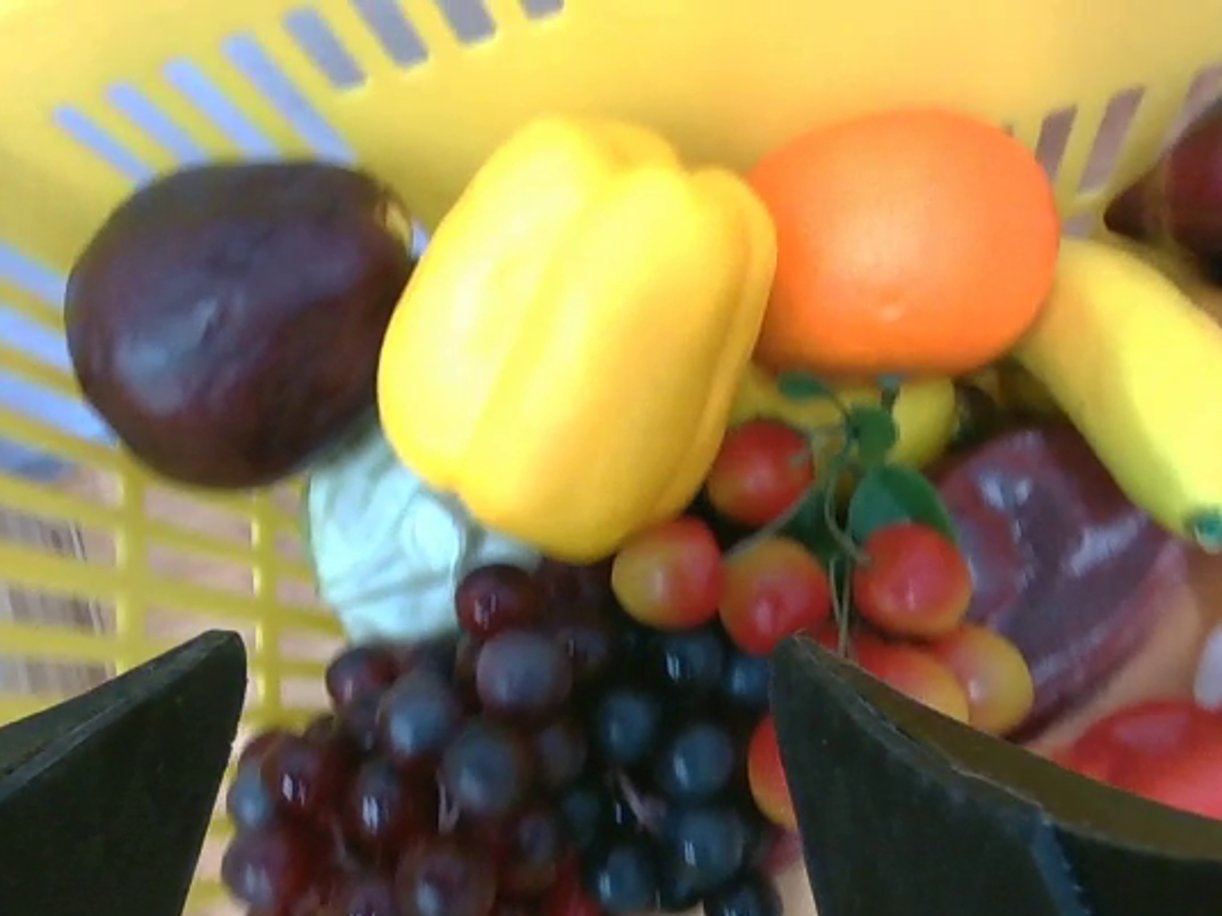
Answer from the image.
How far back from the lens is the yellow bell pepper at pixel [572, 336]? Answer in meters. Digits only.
0.164
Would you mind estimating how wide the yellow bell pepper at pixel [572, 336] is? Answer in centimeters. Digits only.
7.1
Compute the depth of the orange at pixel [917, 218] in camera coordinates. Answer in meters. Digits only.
0.185
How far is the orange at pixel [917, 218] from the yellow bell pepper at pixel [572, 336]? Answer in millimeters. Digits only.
82
